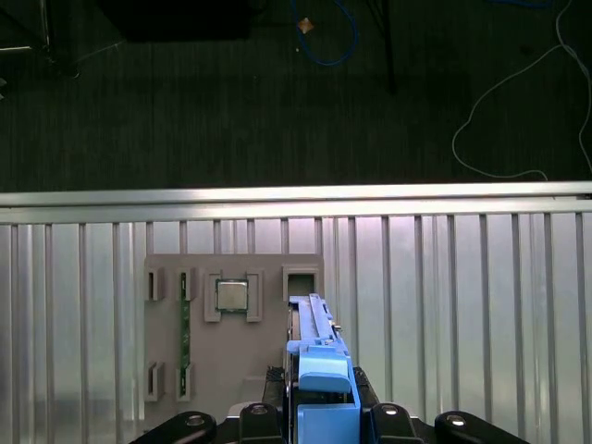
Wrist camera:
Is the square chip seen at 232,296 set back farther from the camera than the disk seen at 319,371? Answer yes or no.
yes
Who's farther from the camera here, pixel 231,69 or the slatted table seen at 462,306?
pixel 231,69
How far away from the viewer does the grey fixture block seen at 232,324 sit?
about 1.4 feet
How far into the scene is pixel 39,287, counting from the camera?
about 1.4 feet
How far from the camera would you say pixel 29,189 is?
about 4.0 feet
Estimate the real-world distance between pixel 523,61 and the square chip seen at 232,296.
about 4.6 feet
